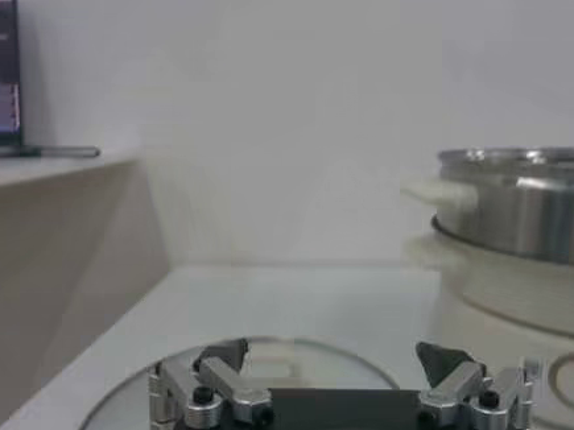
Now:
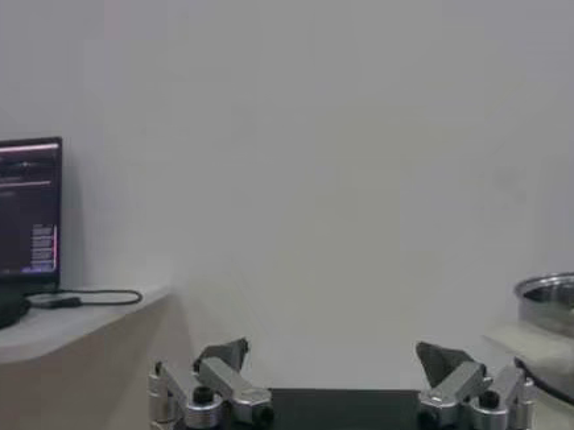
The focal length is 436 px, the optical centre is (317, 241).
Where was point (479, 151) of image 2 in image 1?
[443, 31]
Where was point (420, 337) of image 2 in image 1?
[369, 214]
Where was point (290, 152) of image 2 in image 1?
[254, 21]
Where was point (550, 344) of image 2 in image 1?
[449, 188]
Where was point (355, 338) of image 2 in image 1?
[309, 212]
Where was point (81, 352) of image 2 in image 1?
[50, 214]
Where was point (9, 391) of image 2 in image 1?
out of view
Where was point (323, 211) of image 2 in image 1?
[284, 86]
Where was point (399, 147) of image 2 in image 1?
[363, 22]
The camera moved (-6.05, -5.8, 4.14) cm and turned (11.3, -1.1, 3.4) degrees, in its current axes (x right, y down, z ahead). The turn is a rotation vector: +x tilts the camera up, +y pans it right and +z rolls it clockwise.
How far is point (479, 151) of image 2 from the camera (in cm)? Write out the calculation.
Same point in image 1: (443, 31)
Lens distortion: small
Corrected for the turn = (443, 31) rotated by (-11.3, 1.1, -3.4) degrees = (433, 121)
Disparity in x = 433 - 479 = -46 px
Pixels from centre = 433 - 317 = 116 px
Depth = (focal length * move right - pixels from centre * move ahead) / disparity = (436 * (-6.05) - 116 * 4.14) / (-46) = (-2637.8 - 480.24) / (-46) = -3118.04 / (-46) = 67.8 cm
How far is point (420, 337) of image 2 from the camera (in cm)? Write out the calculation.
Same point in image 1: (369, 214)
Lens distortion: small
Corrected for the turn = (369, 214) rotated by (-11.3, 1.1, -3.4) degrees = (379, 297)
Disparity in x = 379 - 420 = -41 px
Pixels from centre = 379 - 317 = 62 px
Depth = (focal length * move right - pixels from centre * move ahead) / disparity = (436 * (-6.05) - 62 * 4.14) / (-41) = (-2637.8 - 256.68) / (-41) = -2894.48 / (-41) = 70.6 cm
